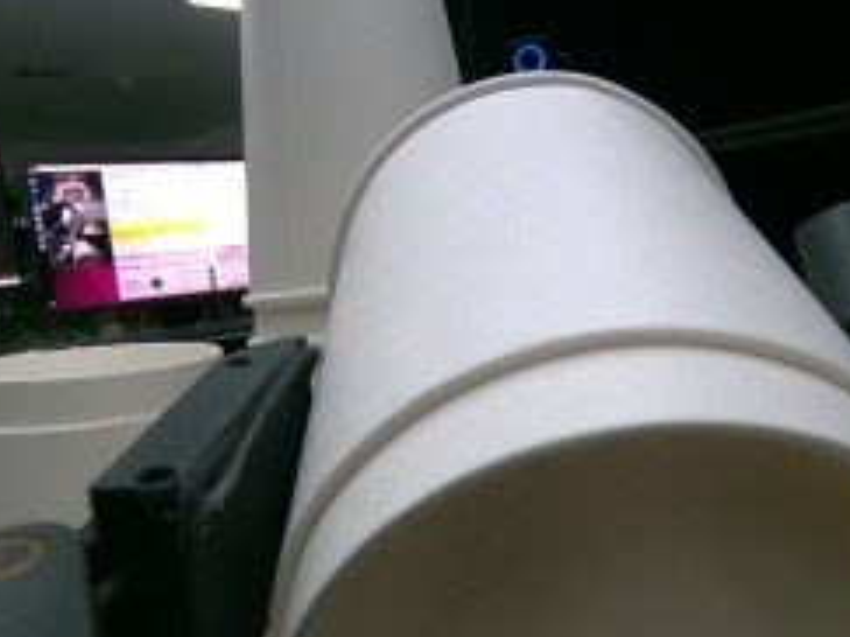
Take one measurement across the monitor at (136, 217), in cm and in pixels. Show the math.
Physical size ≈ 34.8 cm
Edges: (135, 163), (139, 303)
Size in pixels = √((139 - 135)² + (303 - 163)²) = 140 px
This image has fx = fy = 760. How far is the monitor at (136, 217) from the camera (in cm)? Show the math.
Depth = focal length · physical size / size in pixels = 760 · 34.8 / 140 = 188.9 cm
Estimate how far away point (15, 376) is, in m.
0.16
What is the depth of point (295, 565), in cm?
6.4
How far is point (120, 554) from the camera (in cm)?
6.6
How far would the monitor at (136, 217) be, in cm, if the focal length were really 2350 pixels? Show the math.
Depth = focal length · physical size / size in pixels = 2350 · 34.8 / 140 = 584.1 cm
